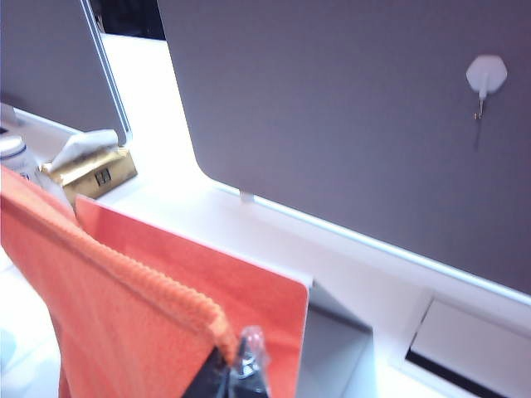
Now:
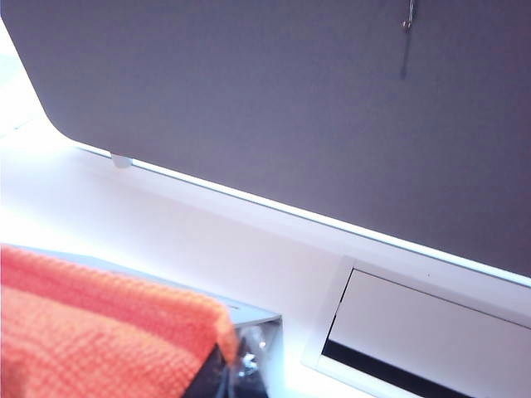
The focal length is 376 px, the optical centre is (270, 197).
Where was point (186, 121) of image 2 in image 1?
[304, 173]
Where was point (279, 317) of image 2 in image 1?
[370, 328]
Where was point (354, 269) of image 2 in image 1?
[435, 300]
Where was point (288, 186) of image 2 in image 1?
[381, 227]
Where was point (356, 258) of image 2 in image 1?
[436, 291]
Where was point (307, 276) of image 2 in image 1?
[394, 300]
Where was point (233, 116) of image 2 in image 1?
[341, 171]
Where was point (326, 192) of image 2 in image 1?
[413, 234]
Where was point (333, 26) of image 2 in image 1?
[424, 114]
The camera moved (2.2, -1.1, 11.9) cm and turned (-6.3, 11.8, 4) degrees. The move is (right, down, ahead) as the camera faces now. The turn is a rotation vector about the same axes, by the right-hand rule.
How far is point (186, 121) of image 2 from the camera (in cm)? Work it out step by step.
Same point in image 1: (304, 173)
Lens distortion: small
With the camera's turn undone = (304, 173) rotated by (6.3, -11.8, -4) degrees = (223, 131)
Parallax in x = 223 - 186 = 37 px
Pixels from centre = 223 - 270 = -47 px
Depth = (focal length * move right - pixels from centre * move ahead) / parallax = (376 * 2.2 - (-47) * 11.9) / 37 = (827.2 - (-559.3)) / 37 = 1386.5 / 37 = 37.5 cm
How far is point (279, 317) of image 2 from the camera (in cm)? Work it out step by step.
Same point in image 1: (370, 328)
Lens distortion: small
With the camera's turn undone = (370, 328) rotated by (6.3, -11.8, -4) degrees = (295, 275)
Parallax in y = 275 - 317 = -42 px
Pixels from centre = 275 - 197 = 78 px
Depth = (focal length * move down - pixels from centre * move ahead) / parallax = (376 * (-1.1) - 78 * 11.9) / (-42) = (-413.6 - 928.2) / (-42) = -1341.8 / (-42) = 31.9 cm
